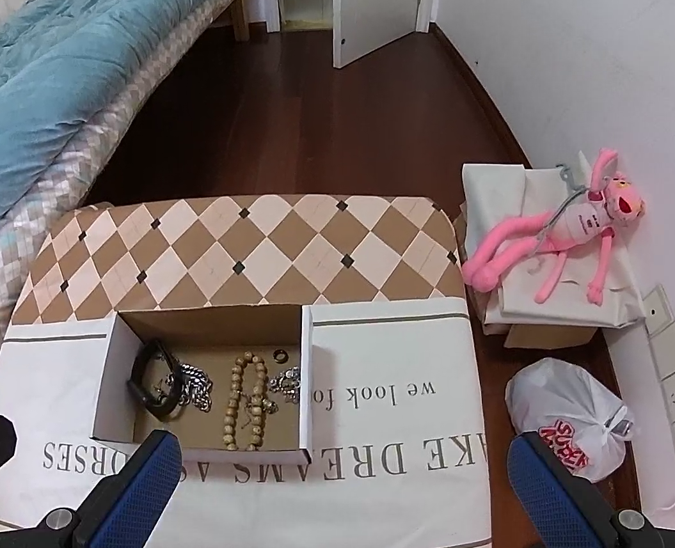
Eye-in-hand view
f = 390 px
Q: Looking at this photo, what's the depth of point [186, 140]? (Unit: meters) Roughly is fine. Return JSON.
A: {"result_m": 1.37}
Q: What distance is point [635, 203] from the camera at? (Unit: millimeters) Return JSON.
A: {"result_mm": 613}
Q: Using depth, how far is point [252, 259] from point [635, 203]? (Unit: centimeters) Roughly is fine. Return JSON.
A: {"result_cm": 72}
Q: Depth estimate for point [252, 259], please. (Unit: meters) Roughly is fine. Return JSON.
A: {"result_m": 0.45}
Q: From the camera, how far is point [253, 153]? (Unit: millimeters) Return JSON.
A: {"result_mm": 1307}
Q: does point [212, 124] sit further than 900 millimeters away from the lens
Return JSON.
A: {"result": true}
